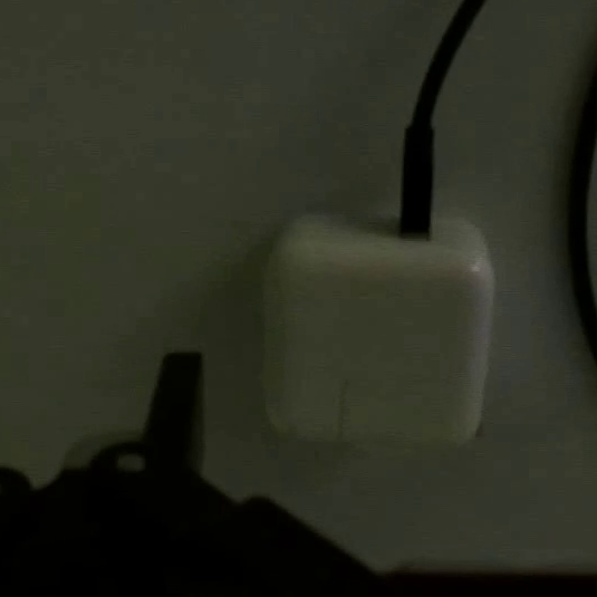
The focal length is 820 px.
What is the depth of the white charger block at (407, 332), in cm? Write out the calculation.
Actual size ≈ 4.4 cm
Edges: (264, 329), (490, 334)
Apparent size = √((490 - 264)² + (334 - 329)²) = 226 px
Distance = focal length × actual size / apparent size = 820 × 4.4 / 226 = 16.0 cm
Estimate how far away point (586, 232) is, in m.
0.178
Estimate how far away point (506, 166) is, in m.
0.177
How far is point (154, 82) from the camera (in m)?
0.184
